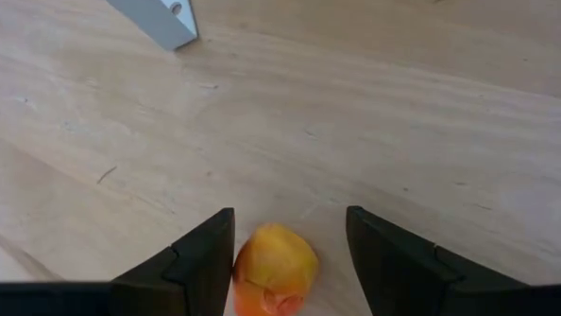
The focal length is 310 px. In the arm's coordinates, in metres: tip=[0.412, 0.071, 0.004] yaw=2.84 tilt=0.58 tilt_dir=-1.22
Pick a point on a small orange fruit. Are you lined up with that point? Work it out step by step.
Small orange fruit: at (274, 275)
Spot straight below the gripper: (296, 218)
Offset right in the image ≈ -0.002 m
Offset up in the image ≈ -0.017 m
Image right, in the arm's axes = (cos(yaw), sin(yaw)) = (cos(2.84), sin(2.84)) = (-0.955, 0.297)
Image up, in the arm's axes = (-sin(yaw), cos(yaw)) = (-0.297, -0.955)
Move = offset right * image right + offset up * image up = -0.002 * (-0.955, 0.297) + (-0.017) * (-0.297, -0.955) = (0.007, 0.016) m
New position = tip + move = (0.412, 0.071) + (0.007, 0.016) = (0.419, 0.087) m
Distance to move = sqrt(0.007^2 + 0.016^2) = 0.017 m
Lined up (within 0.02 m)? 0.017 < 0.02, so yes
